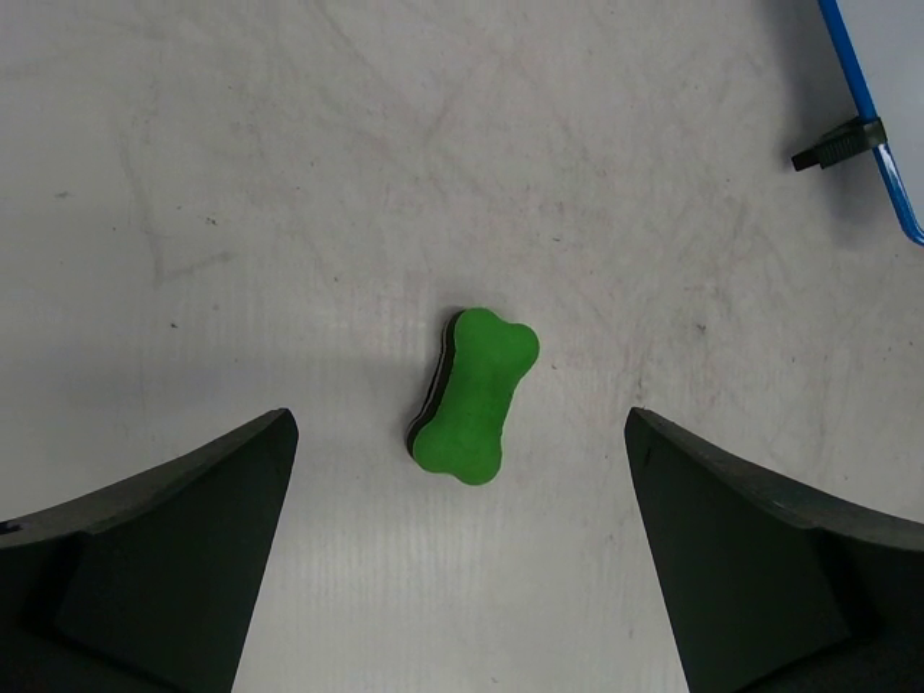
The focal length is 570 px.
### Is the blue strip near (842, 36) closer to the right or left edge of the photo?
Right

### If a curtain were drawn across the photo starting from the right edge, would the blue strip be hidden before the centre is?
Yes

